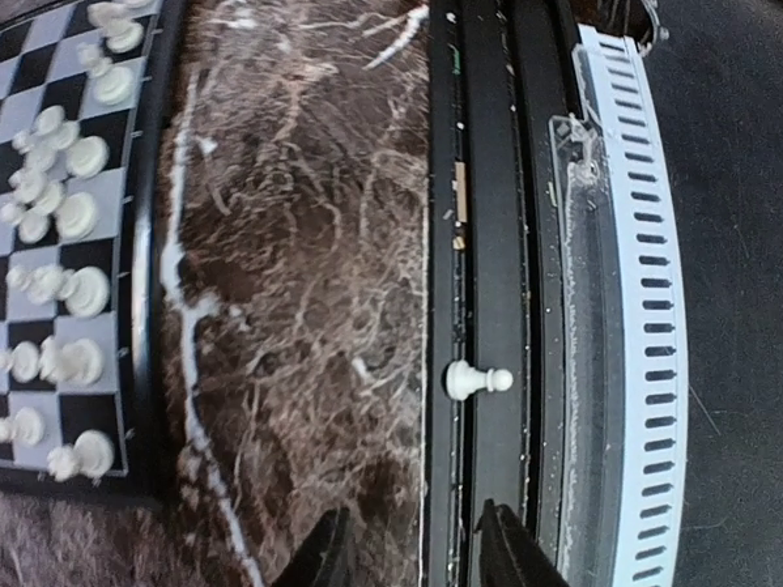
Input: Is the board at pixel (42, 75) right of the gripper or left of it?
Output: left
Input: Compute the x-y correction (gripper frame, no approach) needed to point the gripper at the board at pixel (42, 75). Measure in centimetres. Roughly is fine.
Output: left: 20, then up: 13
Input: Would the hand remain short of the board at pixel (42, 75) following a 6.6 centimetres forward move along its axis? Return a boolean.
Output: true
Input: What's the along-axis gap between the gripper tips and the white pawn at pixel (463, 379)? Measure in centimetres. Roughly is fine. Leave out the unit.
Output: 8
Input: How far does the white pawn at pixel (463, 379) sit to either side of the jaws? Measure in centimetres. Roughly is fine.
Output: right: 2
